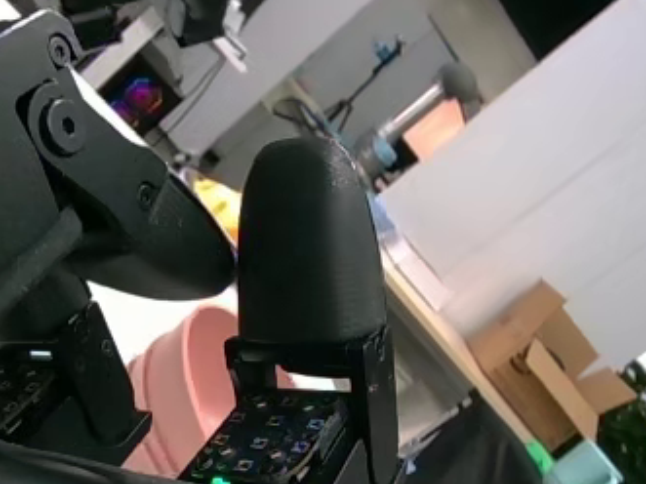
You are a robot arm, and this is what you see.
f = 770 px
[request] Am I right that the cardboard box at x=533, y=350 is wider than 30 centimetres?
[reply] yes
